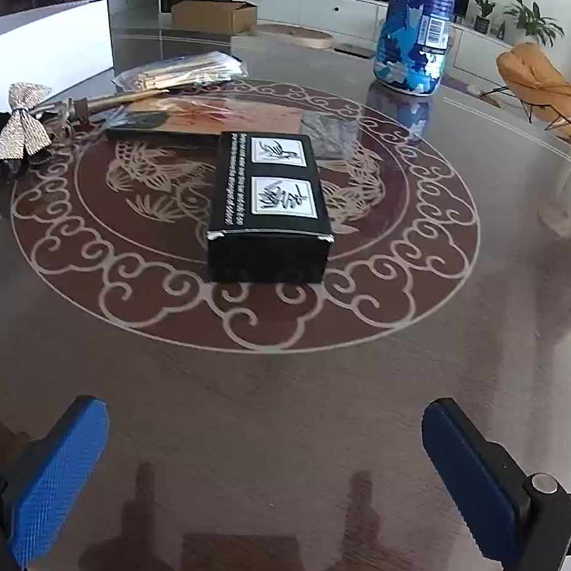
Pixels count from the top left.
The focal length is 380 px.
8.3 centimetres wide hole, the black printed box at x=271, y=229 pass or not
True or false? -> True.
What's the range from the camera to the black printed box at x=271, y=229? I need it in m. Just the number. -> 0.170
